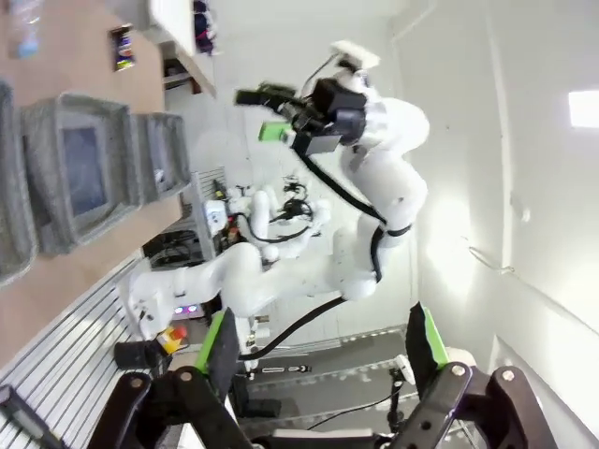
**Question:** Depth ordering question: point 356,388 in front of point 53,79 relative to the camera?
**Answer:** No.

**Question:** Could you estimate how far point 247,157 is from the camera (meters)? Leave out the unit.
**Answer:** 3.55

**Question:** Guess how far point 399,21 is from the lens. Answer in meters. Leave out the unit.
**Answer:** 3.01

